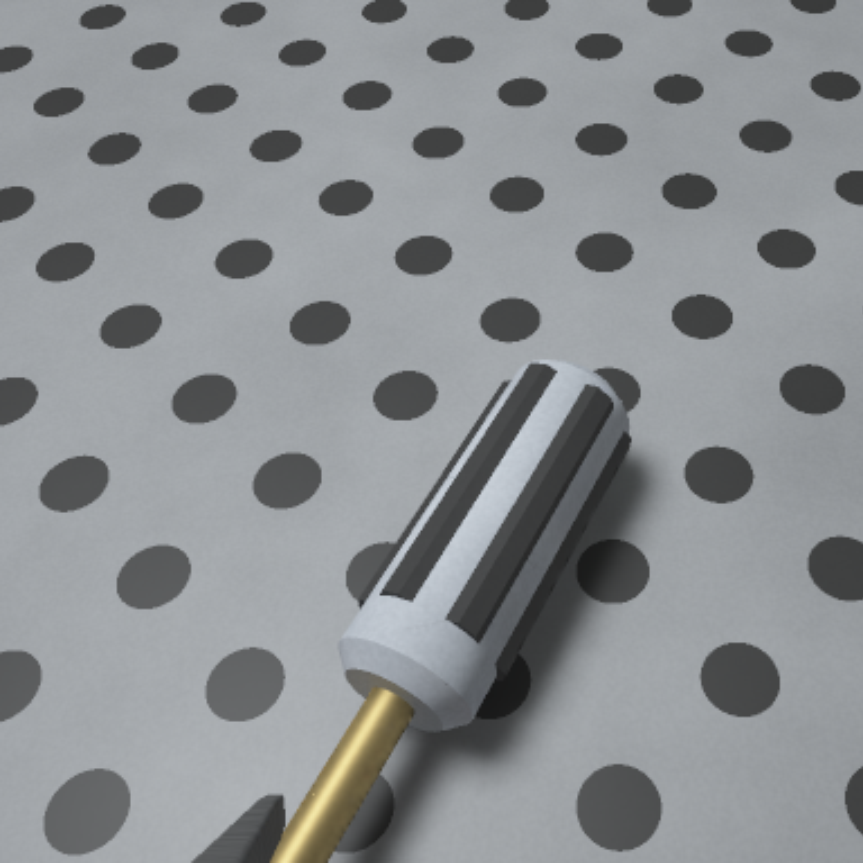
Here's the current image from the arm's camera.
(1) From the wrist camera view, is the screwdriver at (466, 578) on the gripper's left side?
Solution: Yep.
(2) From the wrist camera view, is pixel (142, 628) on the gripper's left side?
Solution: Yep.
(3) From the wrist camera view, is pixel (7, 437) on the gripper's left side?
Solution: Yep.
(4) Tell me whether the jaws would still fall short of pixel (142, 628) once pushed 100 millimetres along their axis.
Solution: Nope.
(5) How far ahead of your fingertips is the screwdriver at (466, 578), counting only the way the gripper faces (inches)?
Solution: The forward distance from the fingertips along the gripper's axis to the screwdriver at (466, 578) is 1.2 inches.
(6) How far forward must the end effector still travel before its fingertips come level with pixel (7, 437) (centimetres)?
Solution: Ignoring sideways offset, pixel (7, 437) is ahead of the fingertips along the approach axis by 7.7 centimetres.
